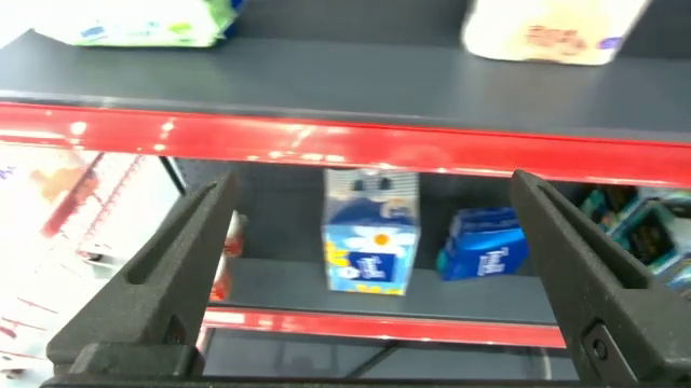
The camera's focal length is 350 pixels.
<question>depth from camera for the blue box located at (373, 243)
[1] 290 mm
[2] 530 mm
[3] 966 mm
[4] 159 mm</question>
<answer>2</answer>
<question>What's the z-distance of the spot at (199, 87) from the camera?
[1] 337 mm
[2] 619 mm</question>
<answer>1</answer>
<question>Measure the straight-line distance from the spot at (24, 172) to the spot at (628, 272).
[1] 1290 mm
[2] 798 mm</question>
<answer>2</answer>
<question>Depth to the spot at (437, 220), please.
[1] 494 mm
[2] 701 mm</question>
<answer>2</answer>
